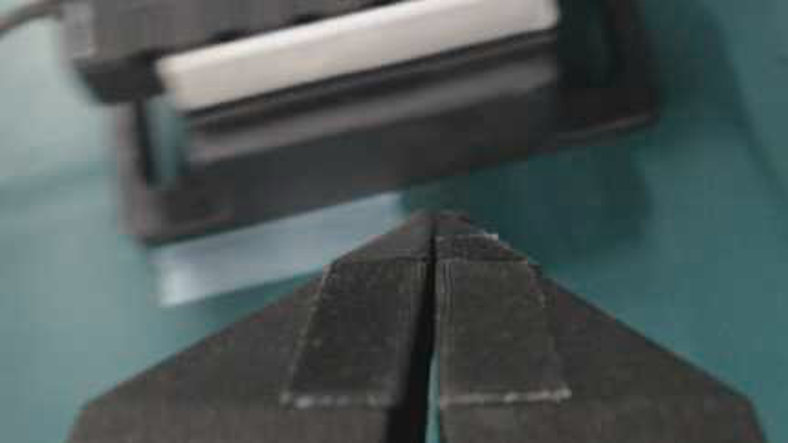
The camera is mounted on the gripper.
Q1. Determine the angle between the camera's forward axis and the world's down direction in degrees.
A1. 21 degrees.

